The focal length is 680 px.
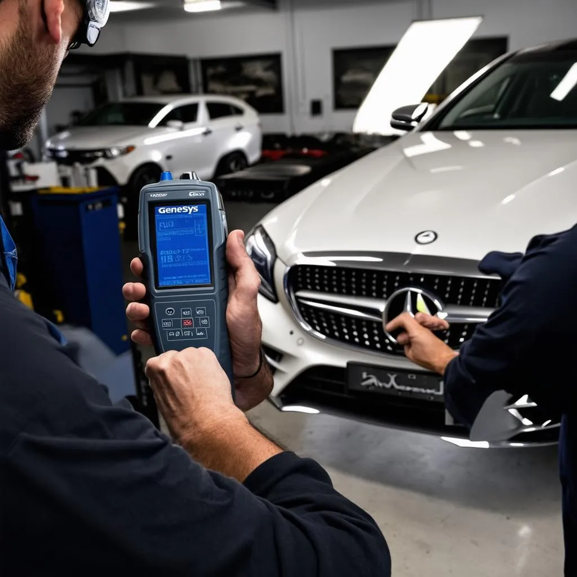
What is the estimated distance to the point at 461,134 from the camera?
279 cm

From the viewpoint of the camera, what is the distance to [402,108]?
313 cm

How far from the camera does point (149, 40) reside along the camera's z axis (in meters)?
13.7

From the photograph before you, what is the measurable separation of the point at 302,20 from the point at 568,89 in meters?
10.0

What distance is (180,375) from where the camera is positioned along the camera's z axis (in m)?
0.67

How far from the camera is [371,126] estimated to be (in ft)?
23.6

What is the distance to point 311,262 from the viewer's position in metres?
2.06

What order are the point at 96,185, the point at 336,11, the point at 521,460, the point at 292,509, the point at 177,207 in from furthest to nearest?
1. the point at 336,11
2. the point at 96,185
3. the point at 521,460
4. the point at 177,207
5. the point at 292,509

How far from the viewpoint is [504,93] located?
3.03 meters

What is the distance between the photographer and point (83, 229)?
3.20 meters

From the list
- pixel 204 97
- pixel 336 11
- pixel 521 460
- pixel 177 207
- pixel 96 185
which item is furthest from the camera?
pixel 336 11

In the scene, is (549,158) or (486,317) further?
(549,158)

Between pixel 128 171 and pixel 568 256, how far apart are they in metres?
6.39

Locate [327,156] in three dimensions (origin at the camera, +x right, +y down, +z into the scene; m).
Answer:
(0.43, -1.46, 7.46)

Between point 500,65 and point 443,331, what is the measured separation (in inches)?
71.4

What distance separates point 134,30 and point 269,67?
3.22m

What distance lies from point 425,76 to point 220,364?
5.65 m

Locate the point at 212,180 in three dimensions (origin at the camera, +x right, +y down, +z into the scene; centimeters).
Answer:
(-78, -112, 698)

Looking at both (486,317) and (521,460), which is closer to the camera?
(486,317)

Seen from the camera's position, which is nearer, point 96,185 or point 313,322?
point 313,322

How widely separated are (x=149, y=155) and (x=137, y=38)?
778 centimetres

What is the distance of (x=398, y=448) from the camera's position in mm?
2342

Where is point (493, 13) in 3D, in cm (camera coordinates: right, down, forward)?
(315, -421, 1035)
